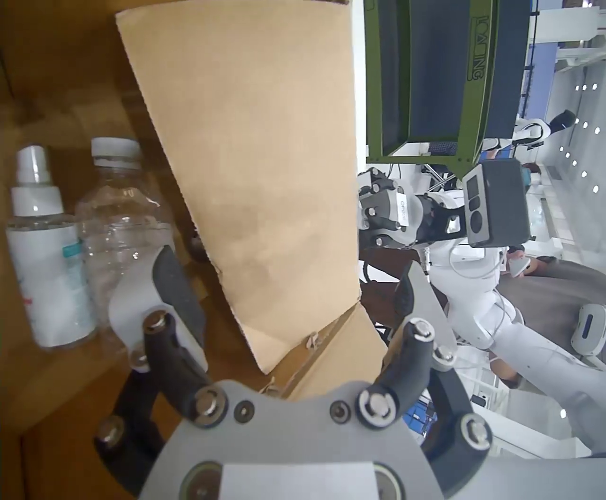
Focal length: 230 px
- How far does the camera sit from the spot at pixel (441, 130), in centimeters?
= 103.5
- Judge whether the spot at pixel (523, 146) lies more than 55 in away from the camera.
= Yes
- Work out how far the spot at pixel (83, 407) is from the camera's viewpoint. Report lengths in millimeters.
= 187
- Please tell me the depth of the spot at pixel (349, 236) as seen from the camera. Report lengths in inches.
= 7.8
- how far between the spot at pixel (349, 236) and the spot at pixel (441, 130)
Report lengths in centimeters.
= 119.8
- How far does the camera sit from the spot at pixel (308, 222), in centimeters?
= 16.4
